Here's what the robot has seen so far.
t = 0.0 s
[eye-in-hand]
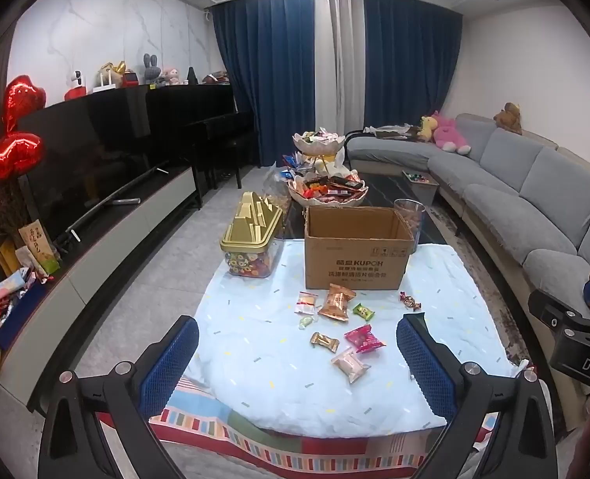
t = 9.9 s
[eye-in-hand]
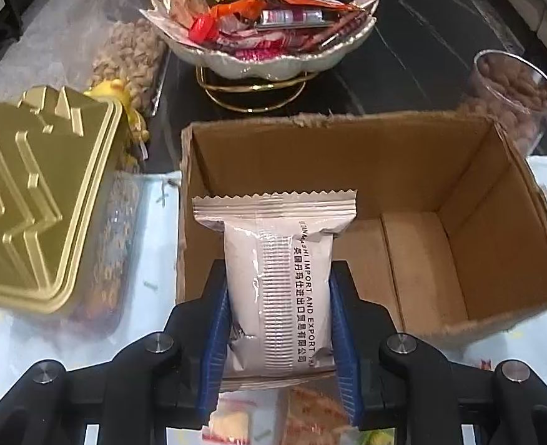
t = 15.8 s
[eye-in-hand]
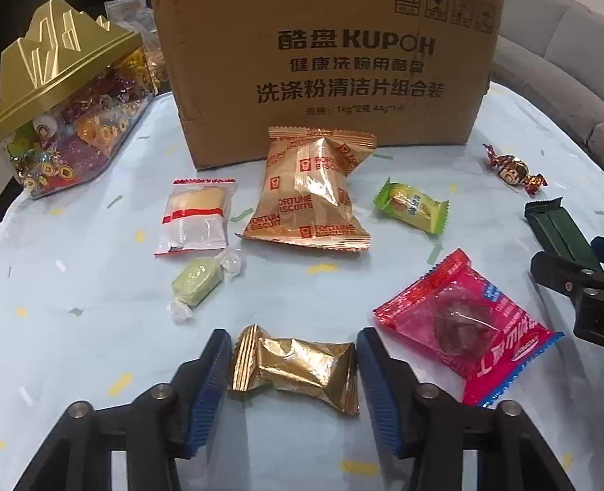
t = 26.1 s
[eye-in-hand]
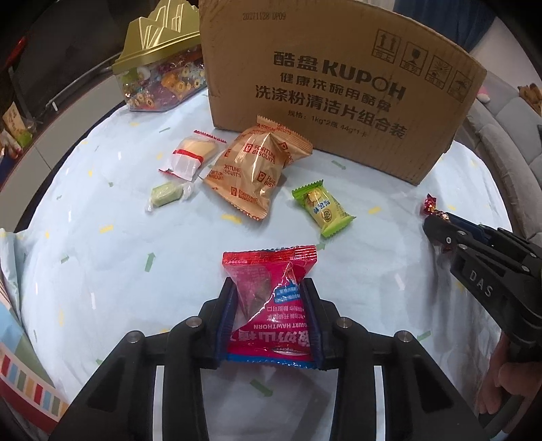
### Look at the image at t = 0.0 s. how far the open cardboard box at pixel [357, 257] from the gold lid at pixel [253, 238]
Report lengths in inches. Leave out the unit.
9.6

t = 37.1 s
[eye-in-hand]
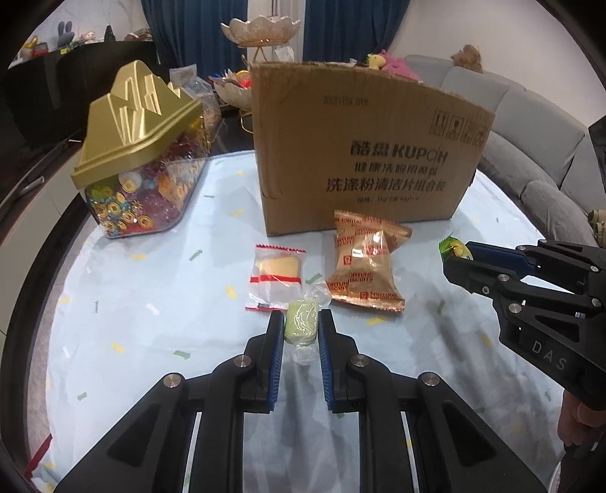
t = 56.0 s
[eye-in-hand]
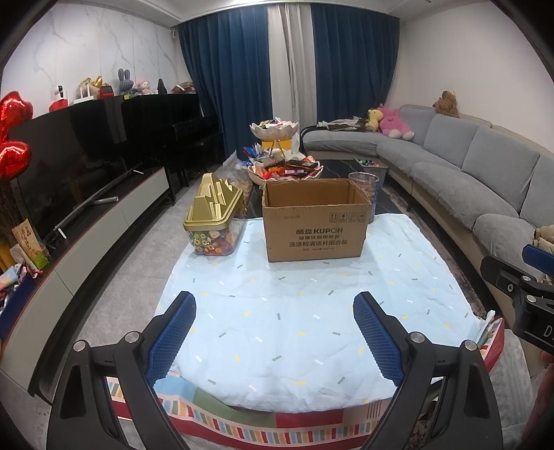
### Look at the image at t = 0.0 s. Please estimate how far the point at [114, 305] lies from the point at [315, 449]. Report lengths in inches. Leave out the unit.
50.5

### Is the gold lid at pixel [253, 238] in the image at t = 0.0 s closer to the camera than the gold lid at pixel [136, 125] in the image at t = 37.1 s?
Nope.

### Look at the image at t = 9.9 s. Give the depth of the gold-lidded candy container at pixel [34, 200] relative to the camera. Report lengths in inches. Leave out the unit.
9.5

